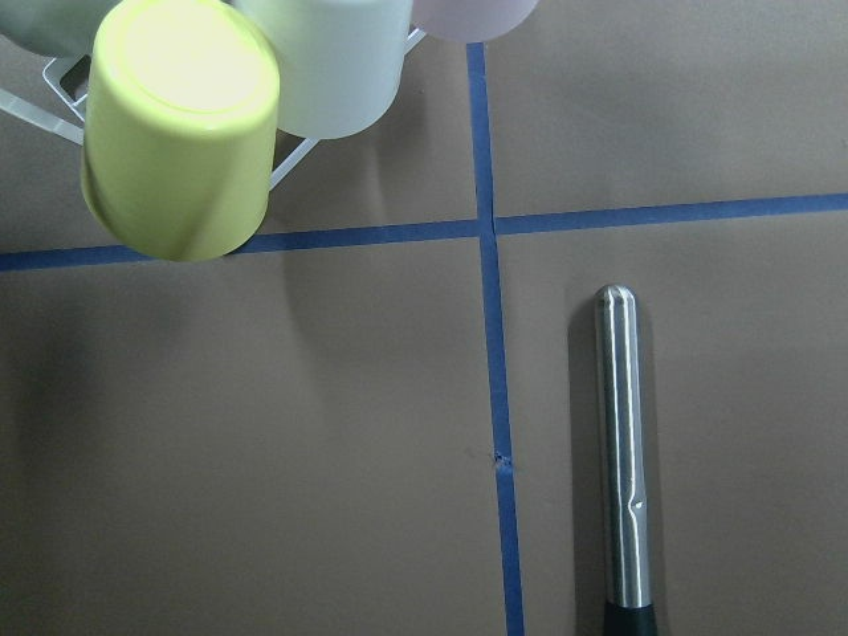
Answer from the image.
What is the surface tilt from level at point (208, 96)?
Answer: 27 degrees
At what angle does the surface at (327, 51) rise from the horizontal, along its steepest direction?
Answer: 68 degrees
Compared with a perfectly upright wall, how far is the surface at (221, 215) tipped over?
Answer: 16 degrees
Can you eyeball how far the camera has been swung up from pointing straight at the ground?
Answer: 1 degree
